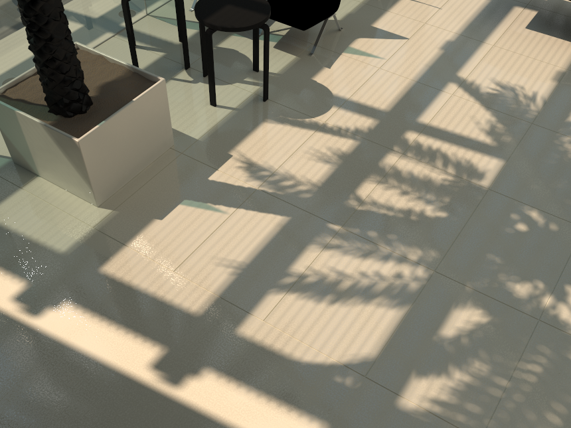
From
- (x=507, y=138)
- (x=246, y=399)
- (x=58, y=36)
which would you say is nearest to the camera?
(x=246, y=399)

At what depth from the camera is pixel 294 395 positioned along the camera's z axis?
3636mm

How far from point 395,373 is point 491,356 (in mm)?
701

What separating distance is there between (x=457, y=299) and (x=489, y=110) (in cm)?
248

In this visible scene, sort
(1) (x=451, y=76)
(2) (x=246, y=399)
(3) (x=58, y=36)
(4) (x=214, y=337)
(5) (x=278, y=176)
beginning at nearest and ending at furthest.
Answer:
(2) (x=246, y=399) < (4) (x=214, y=337) < (3) (x=58, y=36) < (5) (x=278, y=176) < (1) (x=451, y=76)

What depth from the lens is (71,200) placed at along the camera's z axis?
489cm

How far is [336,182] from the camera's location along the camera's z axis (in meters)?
5.17

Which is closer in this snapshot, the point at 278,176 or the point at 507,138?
the point at 278,176

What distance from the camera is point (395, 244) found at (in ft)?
15.3

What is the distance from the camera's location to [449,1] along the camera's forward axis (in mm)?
7606

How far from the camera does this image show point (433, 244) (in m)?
4.68

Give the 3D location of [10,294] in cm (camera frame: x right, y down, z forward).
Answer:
(-200, 58, 415)

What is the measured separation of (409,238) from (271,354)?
5.18 feet

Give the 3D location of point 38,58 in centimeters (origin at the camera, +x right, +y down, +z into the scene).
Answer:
(-176, -108, 437)

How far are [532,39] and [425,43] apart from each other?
1.23 meters

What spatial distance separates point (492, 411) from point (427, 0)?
5.48 meters

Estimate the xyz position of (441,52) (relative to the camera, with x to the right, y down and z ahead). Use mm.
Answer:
(1677, -1705, 6774)

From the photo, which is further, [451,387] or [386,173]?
[386,173]

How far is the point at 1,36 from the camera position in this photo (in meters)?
5.57

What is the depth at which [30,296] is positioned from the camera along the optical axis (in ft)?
13.6

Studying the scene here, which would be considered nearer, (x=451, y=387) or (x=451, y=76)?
(x=451, y=387)

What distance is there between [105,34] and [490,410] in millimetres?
5460

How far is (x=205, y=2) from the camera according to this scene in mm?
5684
